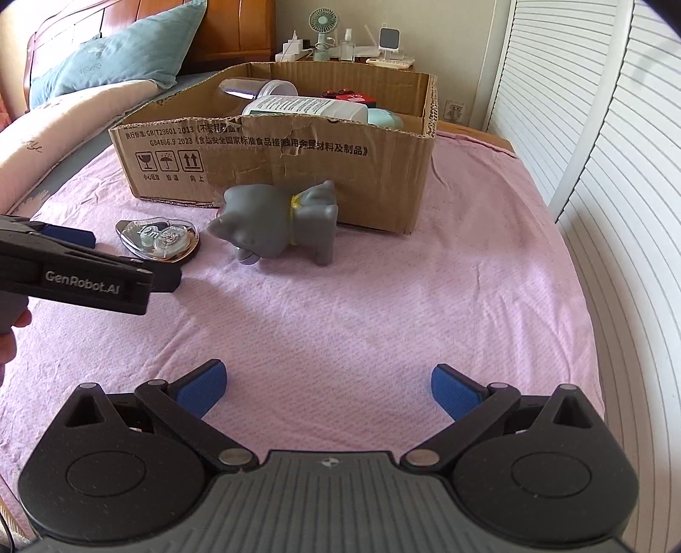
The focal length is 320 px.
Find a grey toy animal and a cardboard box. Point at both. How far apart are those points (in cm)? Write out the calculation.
Grey toy animal: pixel (261, 219), depth ≈ 17.1 cm
Cardboard box: pixel (187, 146), depth ≈ 19.4 cm
Difference across the image ≈ 9.0 cm
Depth difference = 19.4 - 17.1 = 2.3 cm
Straight-line distance = √(difference across the image² + depth difference²) = √(9.0² + 2.3²) = 9.3 cm
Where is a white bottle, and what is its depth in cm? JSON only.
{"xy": [346, 45], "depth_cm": 84.7}
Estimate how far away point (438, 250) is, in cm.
20.8
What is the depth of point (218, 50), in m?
0.871
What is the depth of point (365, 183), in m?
0.185
